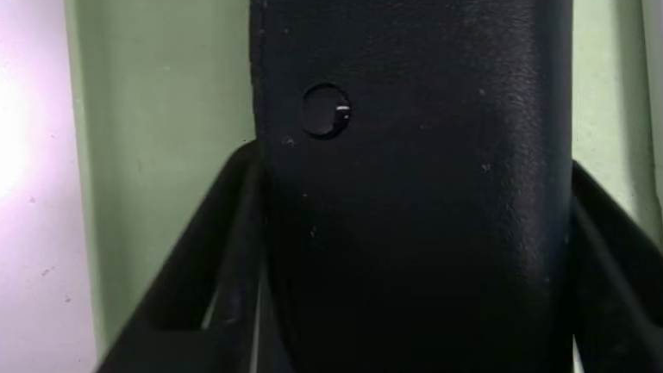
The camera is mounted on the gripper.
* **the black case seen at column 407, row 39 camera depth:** 8.8 centimetres
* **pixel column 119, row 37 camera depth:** 14.1 centimetres
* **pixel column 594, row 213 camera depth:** 9.4 centimetres
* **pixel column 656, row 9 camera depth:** 12.4 centimetres
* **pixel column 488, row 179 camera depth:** 8.8 centimetres
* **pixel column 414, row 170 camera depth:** 9.1 centimetres
